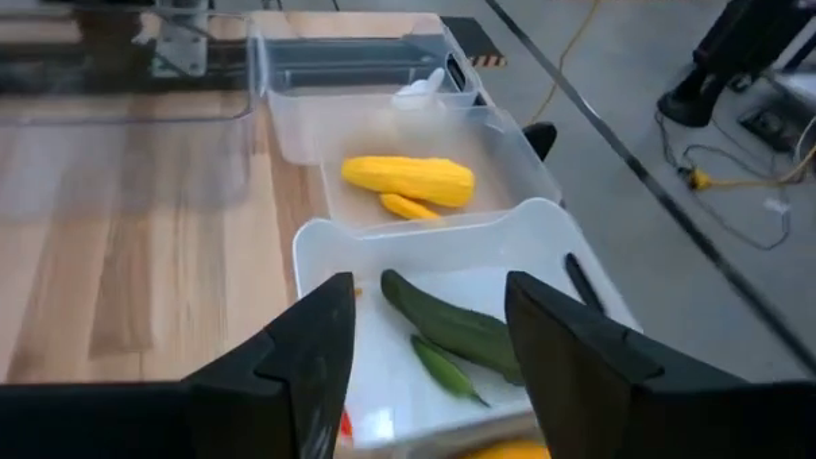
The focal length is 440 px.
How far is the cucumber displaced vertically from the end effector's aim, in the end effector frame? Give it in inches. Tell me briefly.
Around 4.7in down, I think.

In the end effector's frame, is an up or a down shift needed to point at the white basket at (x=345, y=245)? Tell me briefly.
Move the gripper down.

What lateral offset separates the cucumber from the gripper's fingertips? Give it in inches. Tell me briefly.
Roughly 1.4in to the right.

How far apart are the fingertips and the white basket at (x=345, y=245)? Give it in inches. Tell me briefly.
Distance is 7.9in.

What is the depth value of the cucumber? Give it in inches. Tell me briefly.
Roughly 11.8in.

